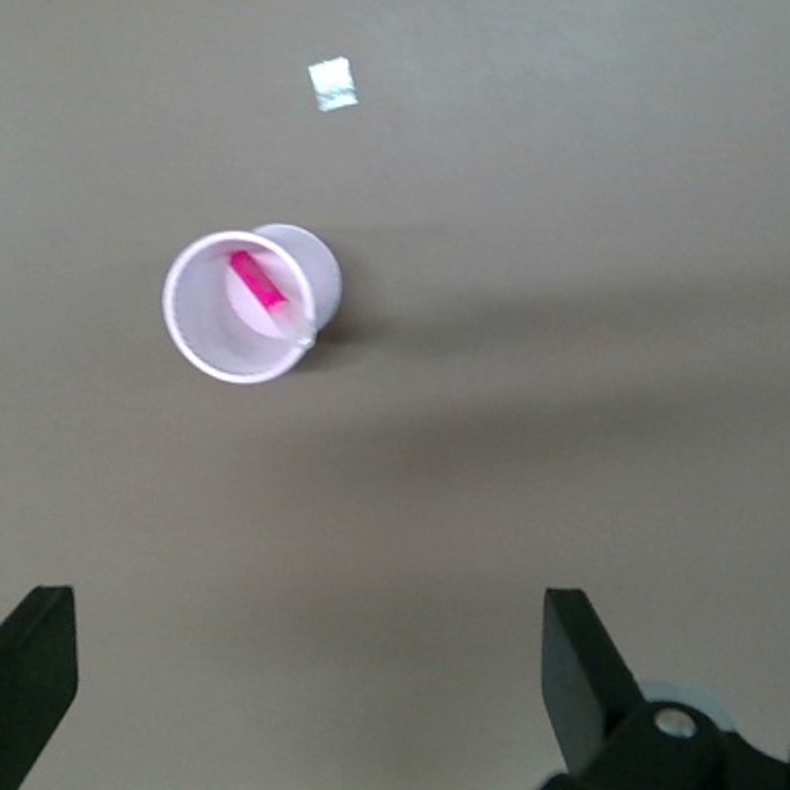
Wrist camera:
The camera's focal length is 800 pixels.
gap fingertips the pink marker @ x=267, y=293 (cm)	33.4
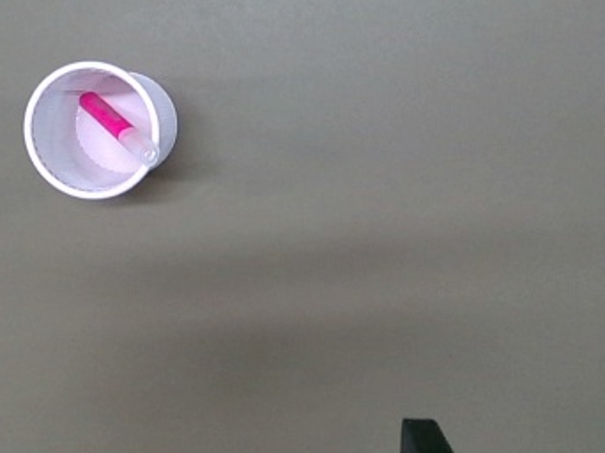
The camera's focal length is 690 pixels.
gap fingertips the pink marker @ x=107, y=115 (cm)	35.6
